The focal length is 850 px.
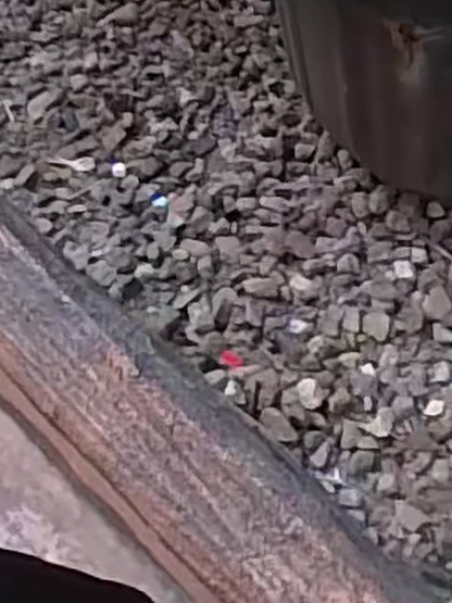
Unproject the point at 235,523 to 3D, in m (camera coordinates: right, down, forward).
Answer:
(0.007, 0.161, 0.642)

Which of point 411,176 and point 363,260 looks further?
point 363,260

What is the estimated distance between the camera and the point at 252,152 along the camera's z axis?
3.212 feet

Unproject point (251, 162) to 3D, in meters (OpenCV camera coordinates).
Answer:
(0.030, -0.161, 0.971)

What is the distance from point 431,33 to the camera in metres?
0.626

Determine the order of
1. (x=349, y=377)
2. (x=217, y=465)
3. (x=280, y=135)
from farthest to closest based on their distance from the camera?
(x=280, y=135) → (x=349, y=377) → (x=217, y=465)

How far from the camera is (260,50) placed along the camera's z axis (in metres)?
1.059

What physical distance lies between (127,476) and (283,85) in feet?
1.734

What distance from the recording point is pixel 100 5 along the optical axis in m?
1.152

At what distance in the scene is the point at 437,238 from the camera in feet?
2.842

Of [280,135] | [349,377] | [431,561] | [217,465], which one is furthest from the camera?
[280,135]

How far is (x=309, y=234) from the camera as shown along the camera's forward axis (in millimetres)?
903

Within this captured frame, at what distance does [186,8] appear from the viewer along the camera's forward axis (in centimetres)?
114.5

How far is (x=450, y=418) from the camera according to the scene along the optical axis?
31.07 inches

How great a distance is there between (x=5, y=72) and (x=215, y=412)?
0.631m

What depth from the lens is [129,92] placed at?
105.7 centimetres

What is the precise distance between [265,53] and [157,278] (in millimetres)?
362

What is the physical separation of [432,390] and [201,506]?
267mm

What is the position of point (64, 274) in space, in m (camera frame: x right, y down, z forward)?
(-0.144, -0.026, 0.771)

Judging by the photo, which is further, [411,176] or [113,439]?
[411,176]

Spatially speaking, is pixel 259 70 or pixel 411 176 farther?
pixel 259 70

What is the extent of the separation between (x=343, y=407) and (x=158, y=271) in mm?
237

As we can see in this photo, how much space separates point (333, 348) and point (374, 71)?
0.274 meters
